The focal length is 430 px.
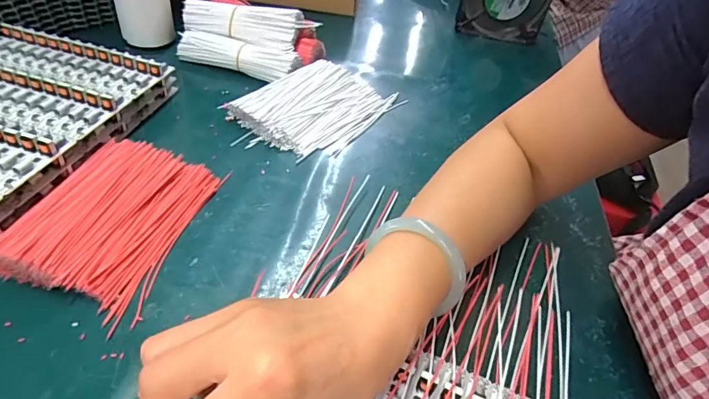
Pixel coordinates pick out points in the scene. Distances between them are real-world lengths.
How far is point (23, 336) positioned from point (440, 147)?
0.385 metres

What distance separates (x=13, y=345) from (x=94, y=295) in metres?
0.050

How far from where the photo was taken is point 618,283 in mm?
277

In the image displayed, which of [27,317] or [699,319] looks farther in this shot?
[27,317]

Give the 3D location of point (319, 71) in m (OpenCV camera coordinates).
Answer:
(-0.043, -0.149, 0.515)

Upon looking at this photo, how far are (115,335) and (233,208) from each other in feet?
0.443

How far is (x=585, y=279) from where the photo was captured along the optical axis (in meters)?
0.350

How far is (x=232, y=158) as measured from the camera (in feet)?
1.341

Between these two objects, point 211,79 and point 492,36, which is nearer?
point 211,79

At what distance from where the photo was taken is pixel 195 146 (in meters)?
0.408

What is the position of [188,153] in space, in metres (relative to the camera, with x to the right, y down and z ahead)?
(-0.154, -0.042, 0.393)

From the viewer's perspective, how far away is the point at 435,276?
0.262 metres

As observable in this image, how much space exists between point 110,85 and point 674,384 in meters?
0.489

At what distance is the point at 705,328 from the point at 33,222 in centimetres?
40.4

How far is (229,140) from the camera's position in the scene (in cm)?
42.8

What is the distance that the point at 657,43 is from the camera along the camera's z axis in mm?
252

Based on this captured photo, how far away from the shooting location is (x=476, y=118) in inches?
20.24

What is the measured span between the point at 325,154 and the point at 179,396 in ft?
0.940

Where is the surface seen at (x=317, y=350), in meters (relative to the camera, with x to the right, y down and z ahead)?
(-0.017, 0.068, 0.192)

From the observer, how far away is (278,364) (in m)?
0.173

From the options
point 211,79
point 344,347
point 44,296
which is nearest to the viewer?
point 344,347

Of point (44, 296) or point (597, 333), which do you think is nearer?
point (44, 296)

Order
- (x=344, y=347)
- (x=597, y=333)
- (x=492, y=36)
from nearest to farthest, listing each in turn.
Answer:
(x=344, y=347), (x=597, y=333), (x=492, y=36)
